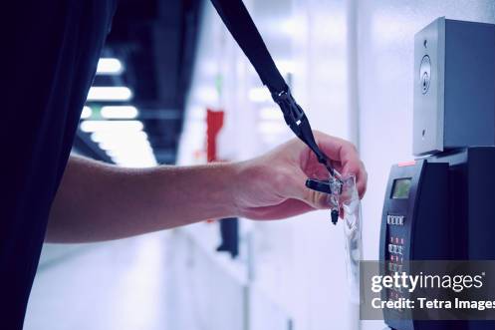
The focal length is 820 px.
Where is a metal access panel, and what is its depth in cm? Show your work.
Location: (454, 86)
Opposite edges: (449, 148), (460, 21)
Size in pixels = √((460 - 449)² + (148 - 21)²) = 127 px
True size ≈ 14.6 cm
Distance from the camera = focal length · true size / size in pixels = 820 · 14.6 / 127 = 94.3 cm
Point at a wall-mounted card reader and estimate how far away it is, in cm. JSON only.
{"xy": [399, 244], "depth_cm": 97.2}
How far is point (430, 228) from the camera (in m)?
0.946
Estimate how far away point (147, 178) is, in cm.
130.5
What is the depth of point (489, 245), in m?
0.920
